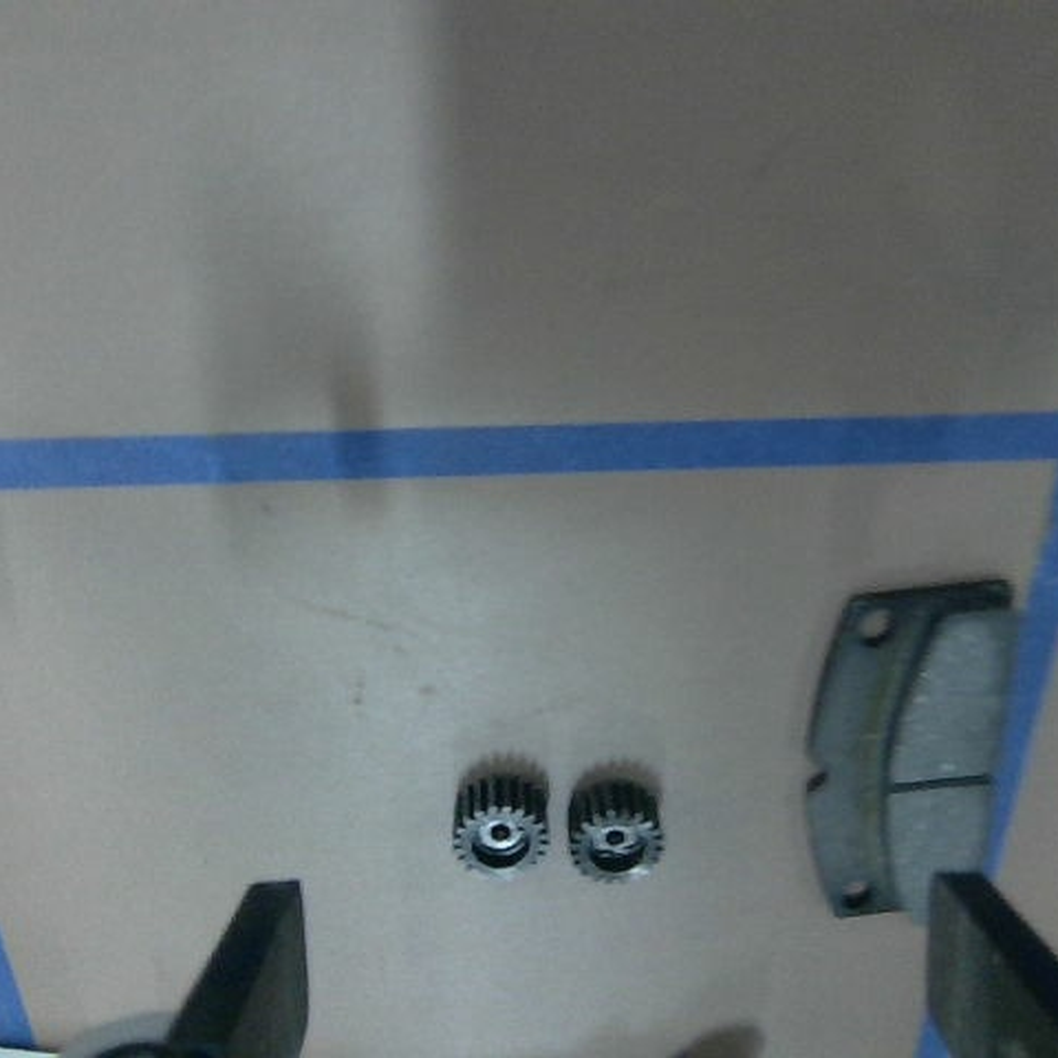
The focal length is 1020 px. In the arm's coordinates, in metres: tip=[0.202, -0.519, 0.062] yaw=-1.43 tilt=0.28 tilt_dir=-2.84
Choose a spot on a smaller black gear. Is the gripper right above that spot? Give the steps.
Smaller black gear: at (616, 825)
Where the gripper would land: (574, 685)
Gap right in the picture ≈ 0.008 m
Gap up in the picture ≈ -0.030 m
Picture right, in the arm's axes = (cos(yaw), sin(yaw)) = (cos(-1.43), sin(-1.43)) = (0.140, -0.990)
Picture up, in the arm's axes = (-sin(yaw), cos(yaw)) = (0.990, 0.140)
Move = gap right * picture right + gap up * picture up = 0.008 * (0.140, -0.990) + (-0.030) * (0.990, 0.140) = (-0.029, -0.012) m
New position = tip + move = (0.202, -0.519) + (-0.029, -0.012) = (0.173, -0.531) m
Length of the move = sqrt((-0.029)^2 + (-0.012)^2) = 0.031 m
Lined up (within 0.02 m)? 0.031 >= 0.02, so no
